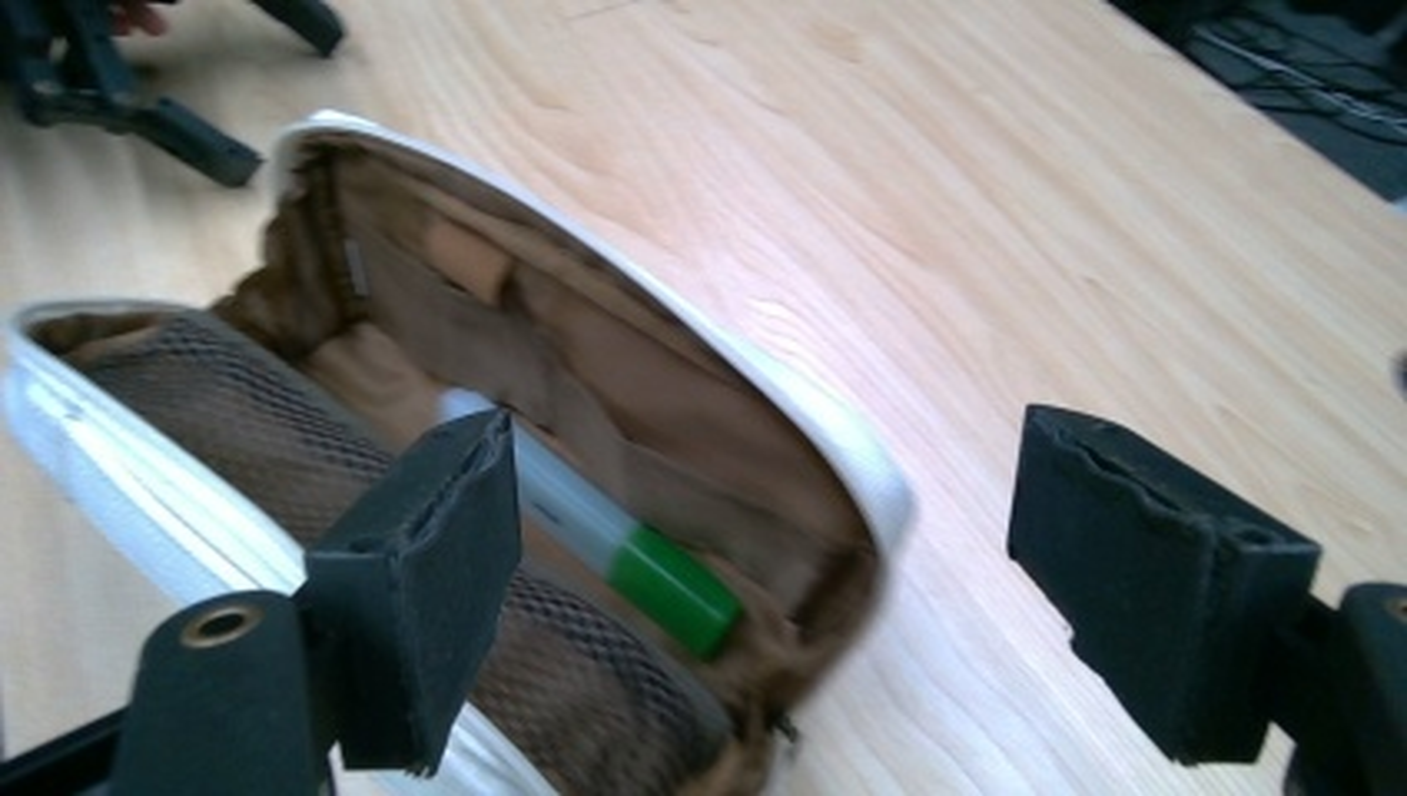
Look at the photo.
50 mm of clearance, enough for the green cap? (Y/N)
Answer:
Y.
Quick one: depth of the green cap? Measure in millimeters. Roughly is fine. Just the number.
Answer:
213
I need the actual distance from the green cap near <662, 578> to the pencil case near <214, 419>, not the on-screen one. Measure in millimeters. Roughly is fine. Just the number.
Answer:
126
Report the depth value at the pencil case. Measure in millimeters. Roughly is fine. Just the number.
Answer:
183
